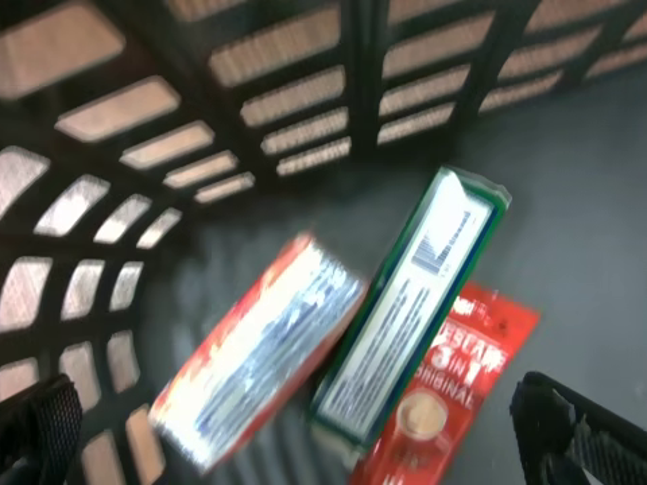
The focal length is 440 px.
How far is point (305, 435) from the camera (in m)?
0.17
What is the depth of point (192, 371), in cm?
12.7
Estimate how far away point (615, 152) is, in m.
0.16
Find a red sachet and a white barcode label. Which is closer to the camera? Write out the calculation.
Red sachet: pixel (488, 325), depth ≈ 15.9 cm
White barcode label: pixel (430, 263), depth ≈ 13.7 cm
Compare the depths: 13.7 < 15.9
Closer: white barcode label
